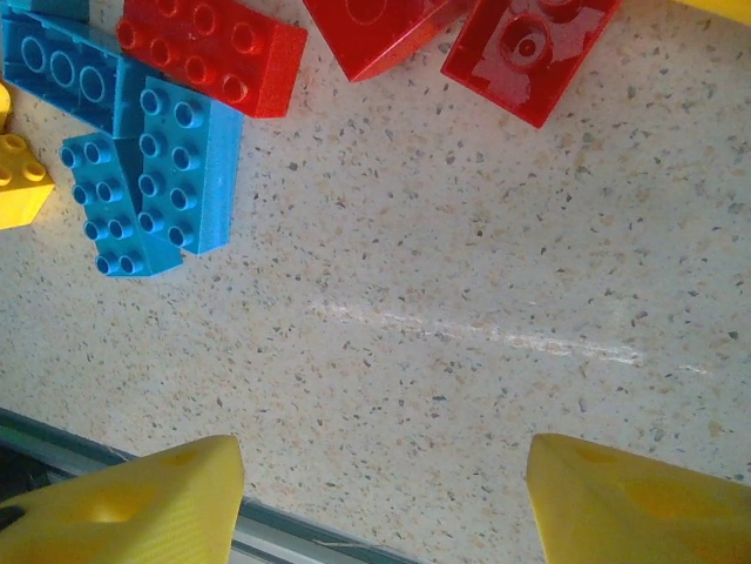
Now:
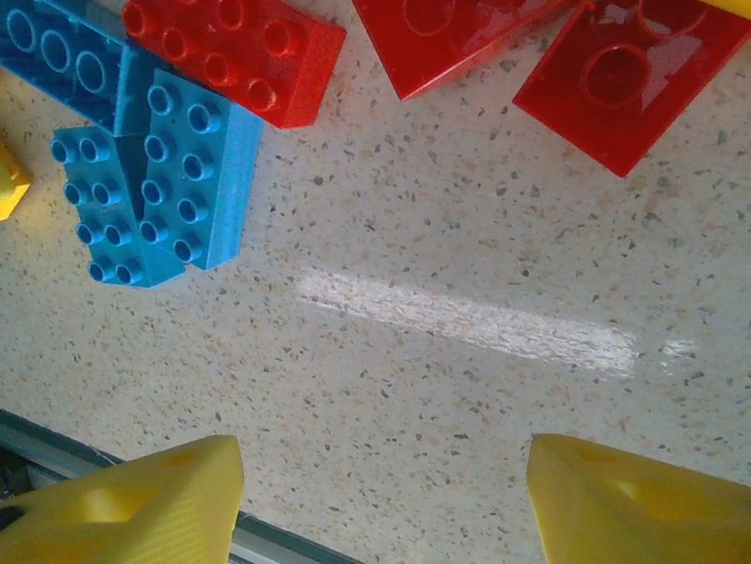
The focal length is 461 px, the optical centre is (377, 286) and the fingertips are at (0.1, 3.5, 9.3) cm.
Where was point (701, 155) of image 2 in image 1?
[616, 110]
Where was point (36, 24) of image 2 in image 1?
[46, 47]
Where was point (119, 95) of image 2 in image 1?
[116, 101]
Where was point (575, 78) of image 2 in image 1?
[492, 47]
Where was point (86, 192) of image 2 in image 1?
[91, 192]
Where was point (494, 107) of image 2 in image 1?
[437, 85]
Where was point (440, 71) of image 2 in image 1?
[380, 52]
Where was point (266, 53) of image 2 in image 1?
[236, 52]
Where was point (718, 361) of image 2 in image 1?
[658, 299]
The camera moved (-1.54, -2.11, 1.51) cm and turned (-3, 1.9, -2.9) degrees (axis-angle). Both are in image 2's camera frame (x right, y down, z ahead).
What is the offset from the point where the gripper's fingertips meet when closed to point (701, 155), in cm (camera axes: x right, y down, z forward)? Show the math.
Same point in image 1: (616, 110)
Lens distortion: small
With the camera's turn undone = (616, 110) rotated by (3, -1.9, 2.9) degrees = (611, 97)
Disparity in x = 611 - 701 = -90 px
Pixels from centre = 611 - 377 = 234 px
Depth = (focal length * move right - pixels from centre * move ahead) / disparity = (461 * (-1.54) - 234 * 1.51) / (-90) = (-709.94 - 353.34) / (-90) = -1063.28 / (-90) = 11.8 cm
Right of the camera = (x - centre x) * depth / focal length = (701 - 377) * 11.8 / 461 = 8.3 cm
Down from the camera = (y - centre y) * depth / focal length = (155 - 286) * 11.8 / 461 = -3.4 cm
Offset = (right, down, depth) - fingertips = (8.3, -3.4, 11.8) - (0.1, 3.5, 9.3) = (8.2, -6.9, 2.5) cm
Between the fingers? no
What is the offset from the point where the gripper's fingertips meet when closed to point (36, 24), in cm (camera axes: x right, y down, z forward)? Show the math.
Same point in image 1: (46, 47)
Lens distortion: small
With the camera's turn undone = (46, 47) rotated by (3, -1.9, 2.9) degrees = (25, -9)
Disparity in y = -9 - 24 = -33 px
Pixels from centre = -9 - 286 = -295 px
Depth = (focal length * move down - pixels from centre * move ahead) / disparity = (461 * (-2.11) - (-295) * 1.51) / (-33) = (-972.71 - (-445.45)) / (-33) = -527.26 / (-33) = 16.0 cm
Right of the camera = (x - centre x) * depth / focal length = (36 - 377) * 16.0 / 461 = -11.8 cm
Down from the camera = (y - centre y) * depth / focal length = (24 - 286) * 16.0 / 461 = -9.1 cm
Offset = (right, down, depth) - fingertips = (-11.8, -9.1, 16.0) - (0.1, 3.5, 9.3) = (-11.9, -12.6, 6.7) cm
Between the fingers? no
